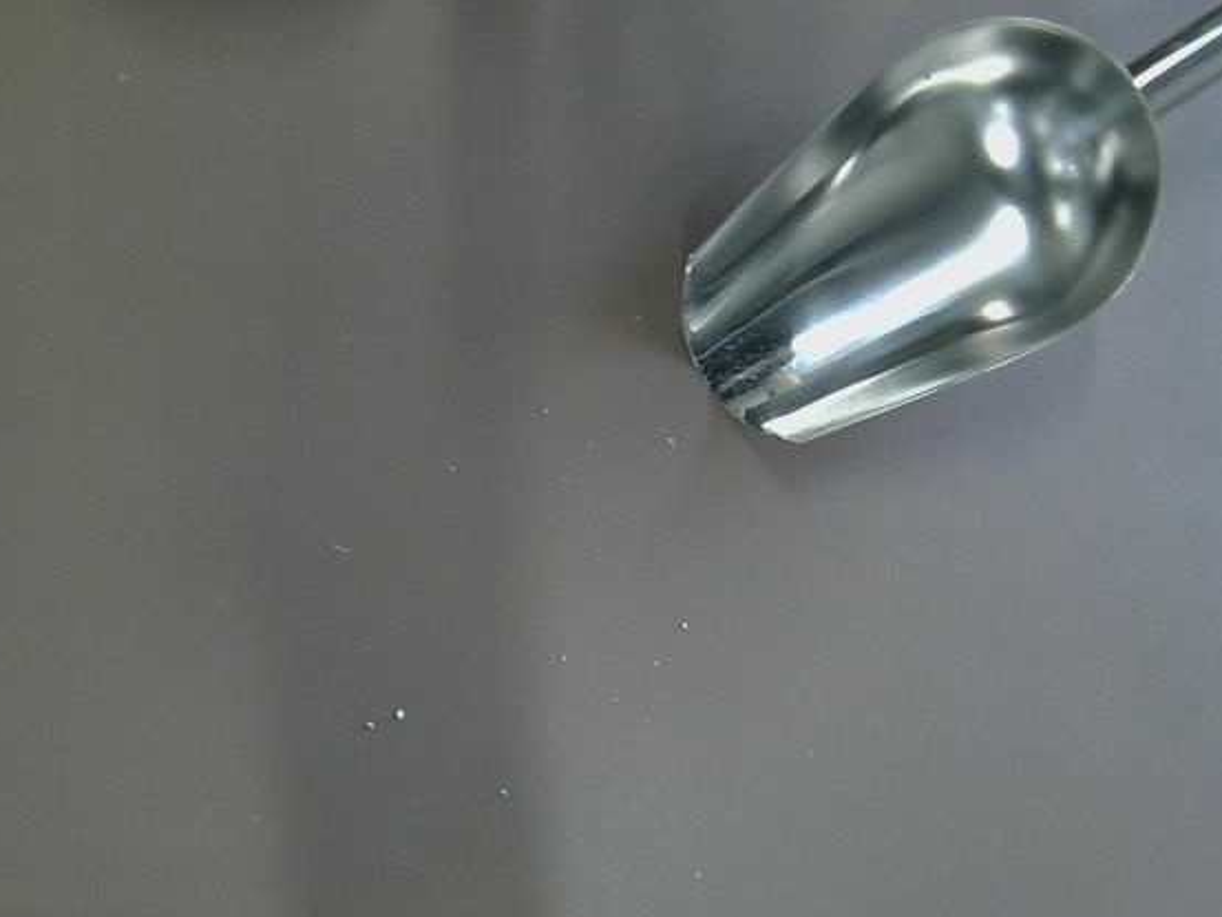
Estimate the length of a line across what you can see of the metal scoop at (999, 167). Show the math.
Real size ≈ 9.5 cm
Opposite edges: (904, 60), (1112, 295)
Size in pixels = √((1112 − 904)² + (295 − 60)²) = 314 px
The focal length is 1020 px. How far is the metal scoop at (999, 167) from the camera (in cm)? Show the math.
Depth = focal length × real size / size in pixels = 1020 × 9.5 / 314 = 30.9 cm
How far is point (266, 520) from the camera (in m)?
0.351
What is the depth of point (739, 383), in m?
0.334
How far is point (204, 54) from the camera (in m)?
0.345
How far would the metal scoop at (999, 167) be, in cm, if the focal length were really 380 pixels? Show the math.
Depth = focal length × real size / size in pixels = 380 × 9.5 / 314 = 11.5 cm
